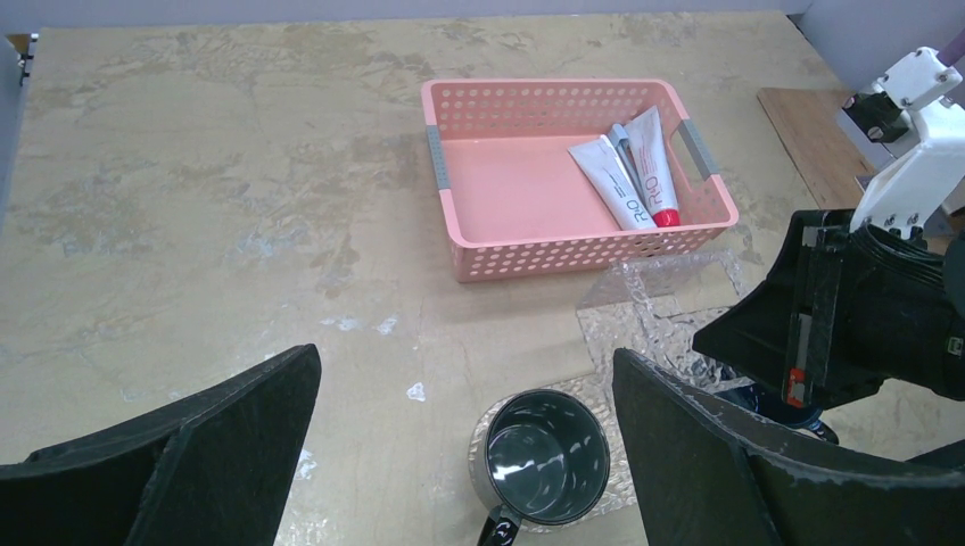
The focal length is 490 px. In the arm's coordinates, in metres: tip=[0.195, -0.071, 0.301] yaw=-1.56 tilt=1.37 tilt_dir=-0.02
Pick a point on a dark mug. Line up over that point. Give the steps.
Dark mug: at (544, 461)
Going straight down, the gripper lands at: (424, 484)
Error right in the picture: about 0.097 m
Error up in the picture: about 0.018 m
Picture right, in the arm's axes = (cos(yaw), sin(yaw)) = (cos(-1.56), sin(-1.56)) = (0.011, -1.000)
Picture up, in the arm's axes = (-sin(yaw), cos(yaw)) = (1.000, 0.011)
Move = error right * picture right + error up * picture up = 0.097 * (0.011, -1.000) + 0.018 * (1.000, 0.011) = (0.019, -0.097) m
Goal = tip + move = (0.195, -0.071) + (0.019, -0.097) = (0.214, -0.168) m
Length of the move = sqrt(0.019^2 + (-0.097)^2) = 0.099 m
Lined up before the move (within 0.02 m)? 0.099 >= 0.02, so no
